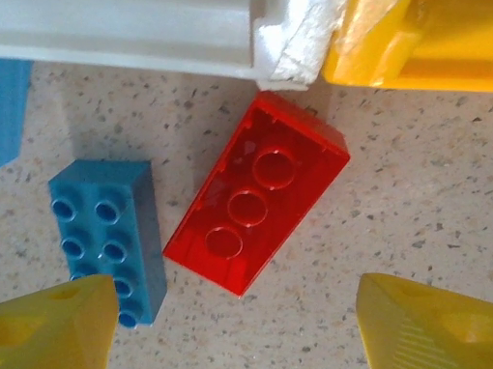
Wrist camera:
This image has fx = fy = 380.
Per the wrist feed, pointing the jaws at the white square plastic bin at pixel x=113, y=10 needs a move up.
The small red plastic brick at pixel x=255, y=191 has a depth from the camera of 11.6 centimeters.
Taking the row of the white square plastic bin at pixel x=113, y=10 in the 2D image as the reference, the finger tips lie below it.
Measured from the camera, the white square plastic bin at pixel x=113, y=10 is 8.5 centimeters away.
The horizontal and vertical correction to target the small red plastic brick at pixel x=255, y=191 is 0.6 centimeters right and 1.1 centimeters up.
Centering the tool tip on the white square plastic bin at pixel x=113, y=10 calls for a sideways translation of 2.8 centimeters left.
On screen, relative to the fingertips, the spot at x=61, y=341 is lower.
